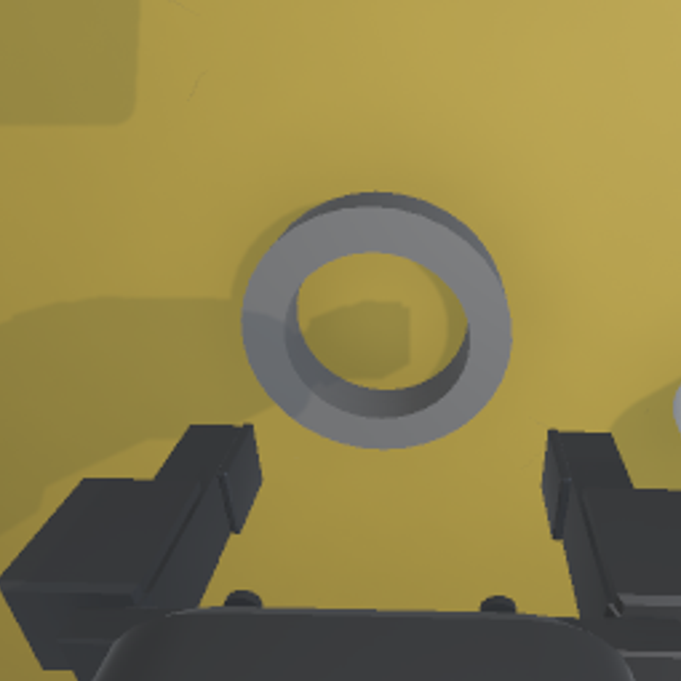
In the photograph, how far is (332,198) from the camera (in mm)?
234

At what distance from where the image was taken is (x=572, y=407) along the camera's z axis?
0.845 ft

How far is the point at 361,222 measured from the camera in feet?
0.695

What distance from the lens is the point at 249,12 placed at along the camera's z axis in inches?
8.28

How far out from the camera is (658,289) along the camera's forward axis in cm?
22.4

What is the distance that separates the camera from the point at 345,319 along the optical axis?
0.846 ft
